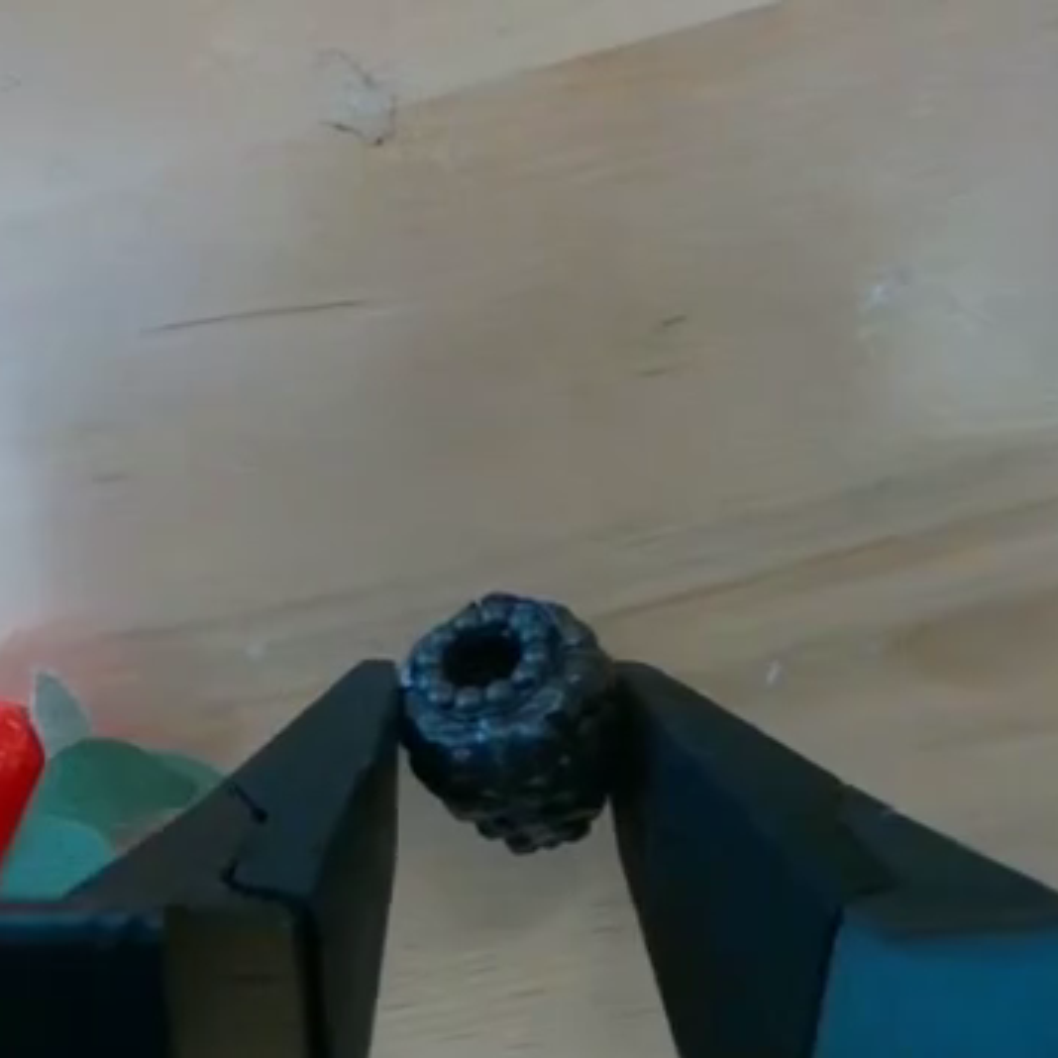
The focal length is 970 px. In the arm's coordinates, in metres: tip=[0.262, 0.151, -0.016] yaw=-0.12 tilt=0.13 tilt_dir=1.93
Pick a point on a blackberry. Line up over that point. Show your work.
Blackberry: at (506, 723)
Going straight down, the gripper lands at: (521, 711)
Offset right in the image ≈ -0.003 m
Offset up in the image ≈ 0.005 m
Image right, in the arm's axes = (cos(yaw), sin(yaw)) = (cos(-0.12), sin(-0.12)) = (0.993, -0.120)
Image up, in the arm's axes = (-sin(yaw), cos(yaw)) = (0.120, 0.993)
Move = offset right × image right + offset up × image up = -0.003 × (0.993, -0.120) + 0.005 × (0.120, 0.993) = (-0.002, 0.005) m
New position = tip + move = (0.262, 0.151) + (-0.002, 0.005) = (0.260, 0.156) m
Length of the move = √((-0.002)² + 0.005²) = 0.005 m
Lined up to begin with (within 0.02 m)? 0.005 < 0.02, so yes
